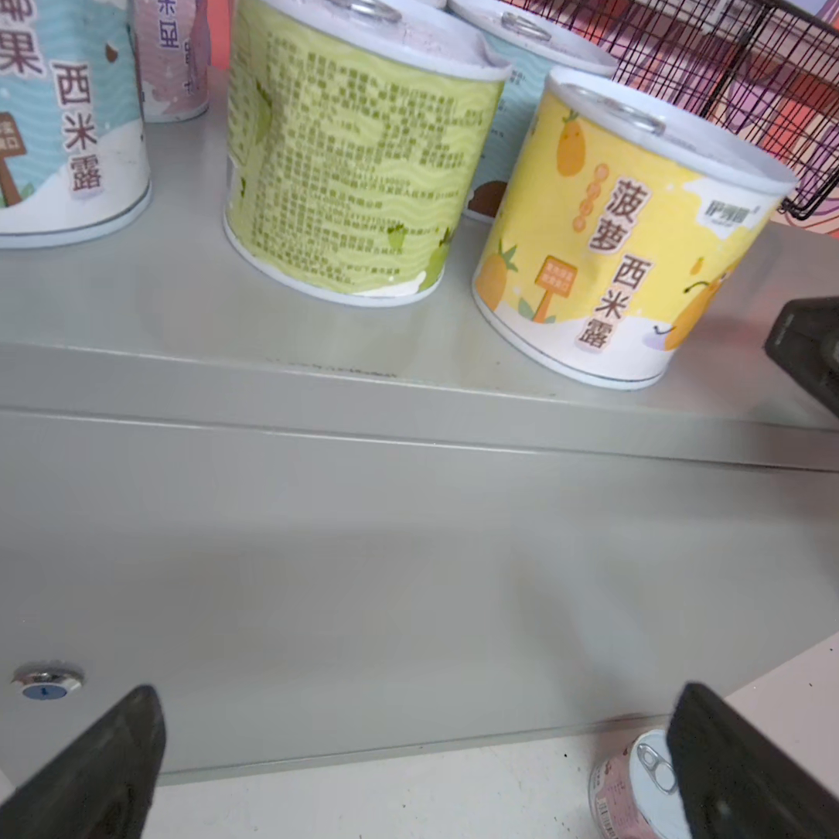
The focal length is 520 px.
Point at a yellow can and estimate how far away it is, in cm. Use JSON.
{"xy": [640, 200], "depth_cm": 13.1}
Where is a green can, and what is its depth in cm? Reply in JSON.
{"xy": [367, 84], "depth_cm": 11.7}
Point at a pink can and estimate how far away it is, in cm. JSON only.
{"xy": [636, 789], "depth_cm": 37.3}
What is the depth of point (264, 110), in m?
0.130
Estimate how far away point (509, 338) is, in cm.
16.6
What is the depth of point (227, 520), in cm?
16.4
